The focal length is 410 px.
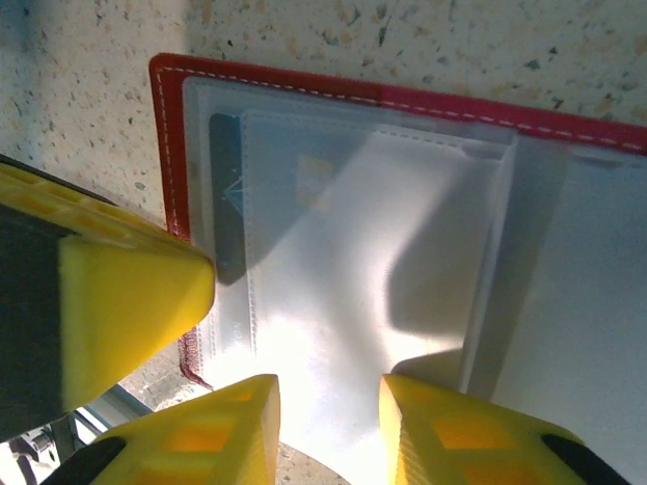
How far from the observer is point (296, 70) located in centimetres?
8.6

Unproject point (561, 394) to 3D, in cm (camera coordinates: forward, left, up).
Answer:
(7.9, -4.7, -3.0)

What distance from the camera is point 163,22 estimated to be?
0.329 ft

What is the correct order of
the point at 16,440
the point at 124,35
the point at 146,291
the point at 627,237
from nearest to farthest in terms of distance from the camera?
the point at 627,237 → the point at 146,291 → the point at 124,35 → the point at 16,440

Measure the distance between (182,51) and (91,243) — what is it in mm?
55

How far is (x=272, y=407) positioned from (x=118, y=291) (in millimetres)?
39

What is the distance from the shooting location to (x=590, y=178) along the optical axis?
0.214 ft

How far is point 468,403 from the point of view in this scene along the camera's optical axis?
73mm

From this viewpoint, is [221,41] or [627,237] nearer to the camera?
[627,237]

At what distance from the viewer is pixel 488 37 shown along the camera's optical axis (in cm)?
6.6

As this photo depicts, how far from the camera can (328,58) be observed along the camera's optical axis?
0.267 ft

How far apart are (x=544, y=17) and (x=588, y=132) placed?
0.019 metres

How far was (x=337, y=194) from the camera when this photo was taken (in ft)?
0.290

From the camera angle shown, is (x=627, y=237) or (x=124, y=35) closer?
(x=627, y=237)

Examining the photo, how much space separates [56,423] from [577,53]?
0.312 meters

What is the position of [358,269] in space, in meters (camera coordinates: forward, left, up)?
(0.092, -0.008, -0.006)

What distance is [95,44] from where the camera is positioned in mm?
116
